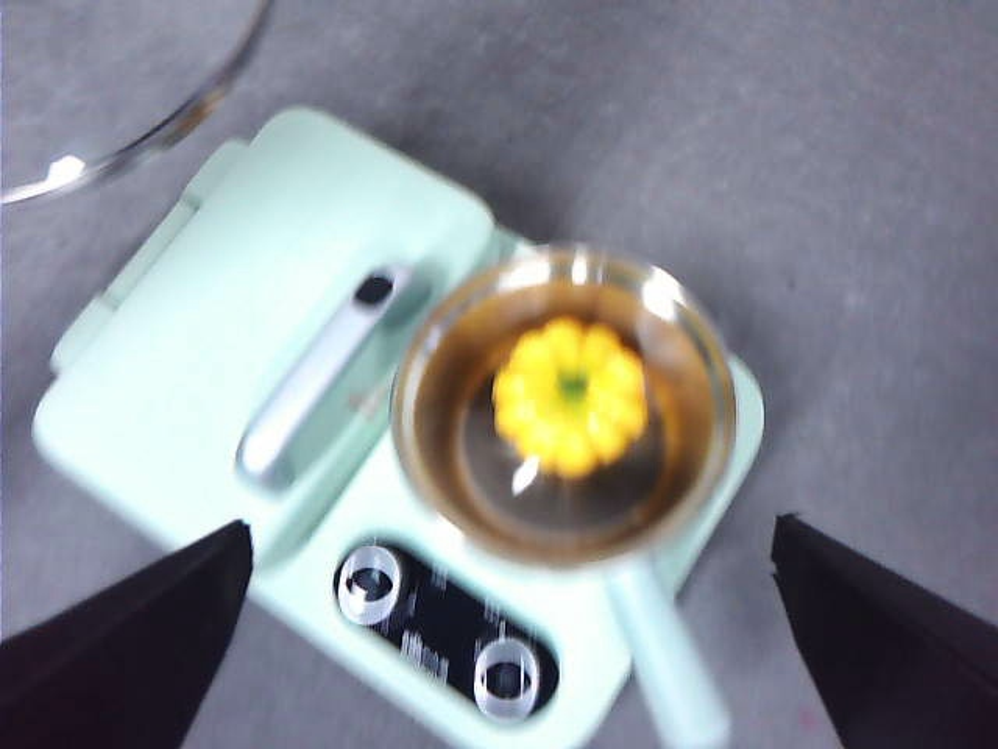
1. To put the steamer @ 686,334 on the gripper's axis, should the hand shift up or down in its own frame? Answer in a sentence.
In the end effector's frame, the vertical direction toward the steamer @ 686,334 is down.
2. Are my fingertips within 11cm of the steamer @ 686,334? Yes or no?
no
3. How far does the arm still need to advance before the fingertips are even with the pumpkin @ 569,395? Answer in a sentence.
The pumpkin @ 569,395 lies ahead of the gripper tips, along the gripper axis, by 8.6in.
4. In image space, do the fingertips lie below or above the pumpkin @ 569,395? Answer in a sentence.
The fingertips appear below the pumpkin @ 569,395 in the image.
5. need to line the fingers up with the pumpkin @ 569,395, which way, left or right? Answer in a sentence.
Horizontally, the pumpkin @ 569,395 is offset from the gripper to the right.
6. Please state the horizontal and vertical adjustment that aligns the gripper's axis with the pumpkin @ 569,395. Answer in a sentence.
The sideways and vertical offset from the gripper's axis to the pumpkin @ 569,395 is 1.1in right and 2.6in down.
